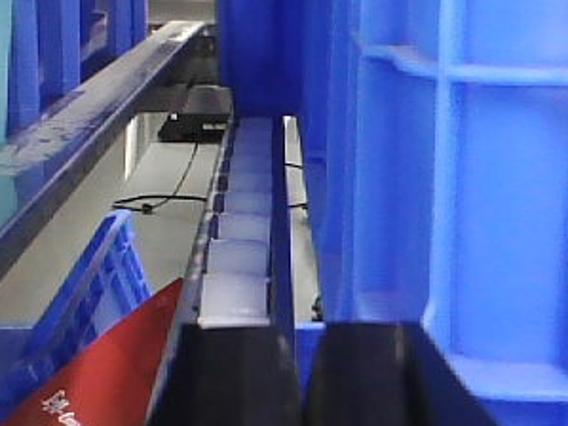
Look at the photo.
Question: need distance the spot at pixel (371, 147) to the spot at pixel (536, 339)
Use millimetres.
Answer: That's roughly 58 mm.

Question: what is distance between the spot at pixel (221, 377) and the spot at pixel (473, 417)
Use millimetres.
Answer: It's about 25 mm.

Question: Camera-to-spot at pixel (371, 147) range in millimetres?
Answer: I'd say 221 mm.

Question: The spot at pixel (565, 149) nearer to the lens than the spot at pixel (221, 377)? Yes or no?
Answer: no

